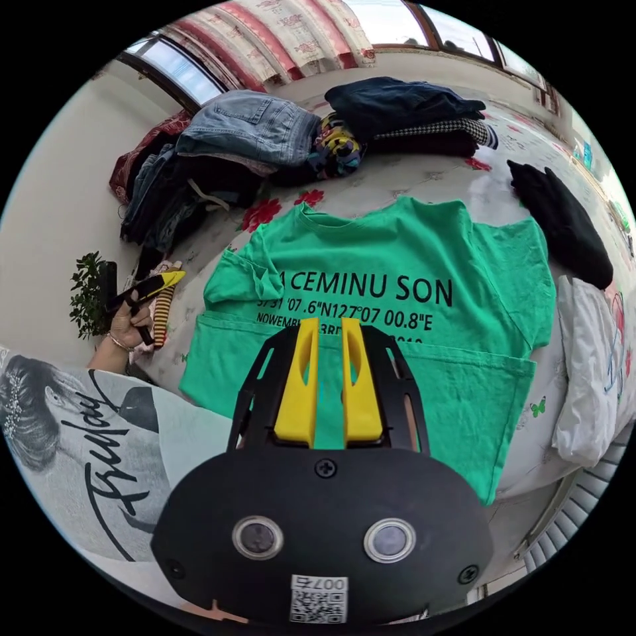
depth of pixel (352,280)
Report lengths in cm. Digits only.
30.7

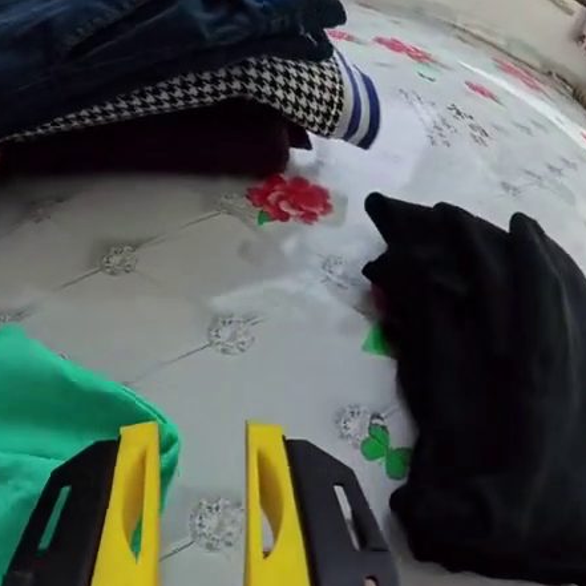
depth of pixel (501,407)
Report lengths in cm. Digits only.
22.4

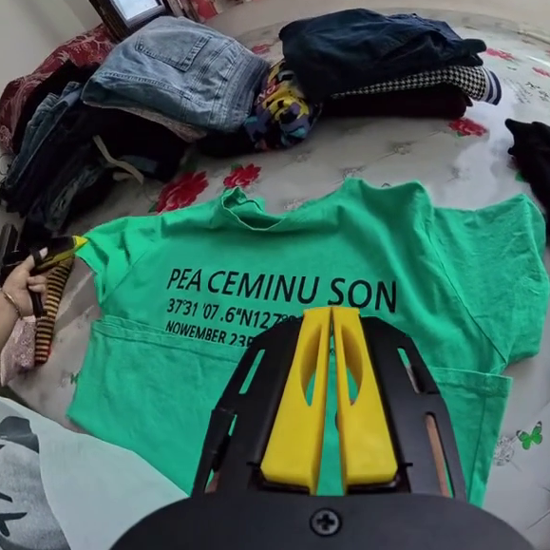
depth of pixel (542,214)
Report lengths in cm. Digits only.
28.7

